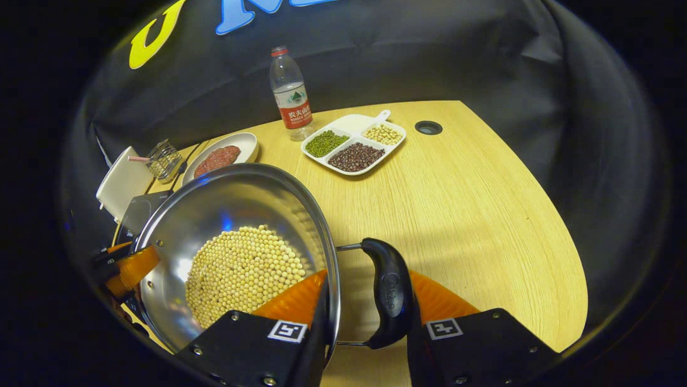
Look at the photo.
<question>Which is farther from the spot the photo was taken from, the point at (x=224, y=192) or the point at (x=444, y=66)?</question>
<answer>the point at (x=444, y=66)</answer>
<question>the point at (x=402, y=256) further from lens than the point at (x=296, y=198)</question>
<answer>yes</answer>
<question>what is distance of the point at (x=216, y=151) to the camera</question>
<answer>38.9 cm</answer>
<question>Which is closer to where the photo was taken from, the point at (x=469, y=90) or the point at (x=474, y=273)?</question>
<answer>the point at (x=474, y=273)</answer>
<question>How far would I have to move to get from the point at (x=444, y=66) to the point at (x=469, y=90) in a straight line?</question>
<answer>10.6 cm</answer>
